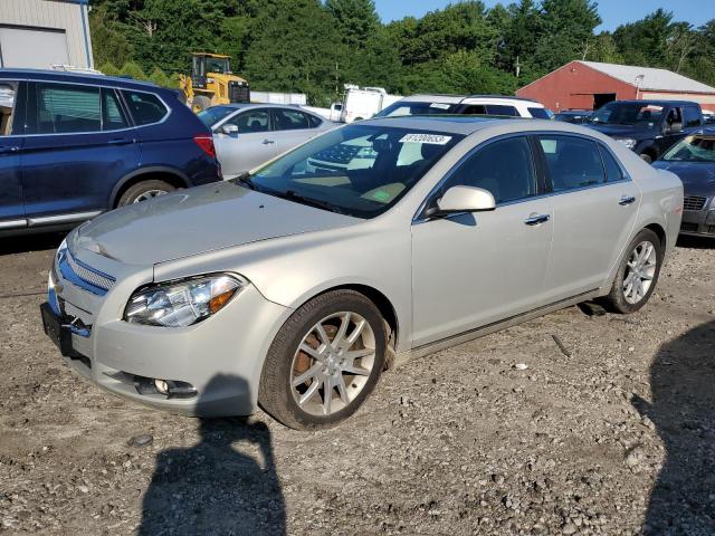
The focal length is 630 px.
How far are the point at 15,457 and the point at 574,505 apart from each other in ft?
8.49

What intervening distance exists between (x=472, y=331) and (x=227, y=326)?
5.54 feet

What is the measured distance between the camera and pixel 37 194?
5.62 metres

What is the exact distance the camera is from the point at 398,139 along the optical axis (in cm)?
410

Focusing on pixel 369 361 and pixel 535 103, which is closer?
pixel 369 361

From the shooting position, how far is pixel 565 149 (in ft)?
14.6

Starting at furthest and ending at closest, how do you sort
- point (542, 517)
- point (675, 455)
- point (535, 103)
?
point (535, 103)
point (675, 455)
point (542, 517)

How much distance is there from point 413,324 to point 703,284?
4.23 metres

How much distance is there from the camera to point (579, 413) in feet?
11.9

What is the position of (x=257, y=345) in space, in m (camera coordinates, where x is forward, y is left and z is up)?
(2.88, 0.46, -0.36)

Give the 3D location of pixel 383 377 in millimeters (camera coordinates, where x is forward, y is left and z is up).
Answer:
(3936, -165, -691)

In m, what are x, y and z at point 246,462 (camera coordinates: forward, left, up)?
(2.99, 0.53, -0.93)

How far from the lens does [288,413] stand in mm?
3088

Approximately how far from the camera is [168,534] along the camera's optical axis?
2500mm

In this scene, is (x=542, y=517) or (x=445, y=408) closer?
(x=542, y=517)

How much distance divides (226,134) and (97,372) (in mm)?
7413

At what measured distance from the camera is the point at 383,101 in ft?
78.8

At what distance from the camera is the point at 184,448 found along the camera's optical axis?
10.1 ft

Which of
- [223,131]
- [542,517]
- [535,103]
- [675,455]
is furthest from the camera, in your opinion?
[535,103]

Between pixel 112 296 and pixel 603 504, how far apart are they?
7.91ft

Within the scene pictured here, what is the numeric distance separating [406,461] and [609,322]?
2749 mm

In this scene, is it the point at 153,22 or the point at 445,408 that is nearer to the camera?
the point at 445,408

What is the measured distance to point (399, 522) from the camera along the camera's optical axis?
2.65m
